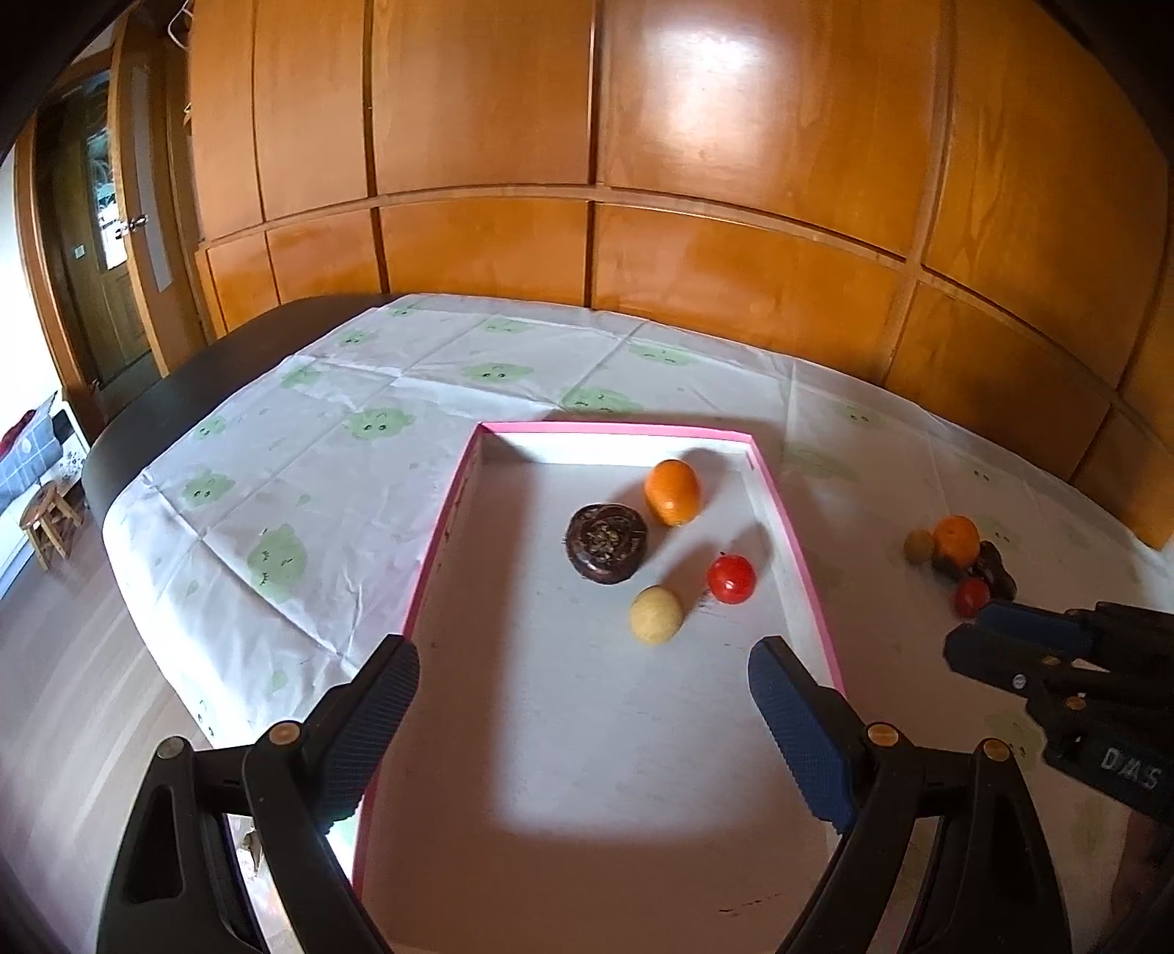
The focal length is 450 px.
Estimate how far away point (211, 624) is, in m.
0.198
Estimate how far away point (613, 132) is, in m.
0.382
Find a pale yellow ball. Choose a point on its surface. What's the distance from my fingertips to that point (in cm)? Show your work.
Where the fingertips would meet: at (582, 628), depth ~ 13.1 cm
Pale yellow ball: at (654, 617), depth ~ 19.5 cm
Forward = object depth - fingertip depth = 19.5 - 13.1 = 6.4 cm
Right of the fingertips ~ 3.2 cm
Down from the fingertips ~ 1.2 cm
Straight-line distance = sqrt(forward**2 + right**2 + down**2) = sqrt(6.4**2 + 3.2**2 + 1.2**2) = 7.3 cm
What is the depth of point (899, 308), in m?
0.383
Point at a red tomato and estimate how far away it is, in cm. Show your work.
Location: (731, 577)
Opposite edges: (731, 554), (731, 603)
Apparent size = 603 - 554 = 49 px
Actual size ~ 2.5 cm
Distance = focal length * actual size / apparent size = 450 * 2.5 / 49 = 23.0 cm
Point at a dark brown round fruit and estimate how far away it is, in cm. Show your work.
Location: (605, 541)
Opposite edges: (565, 543), (646, 543)
Apparent size = 646 - 565 = 81 px
Actual size ~ 4.1 cm
Distance = focal length * actual size / apparent size = 450 * 4.1 / 81 = 22.8 cm
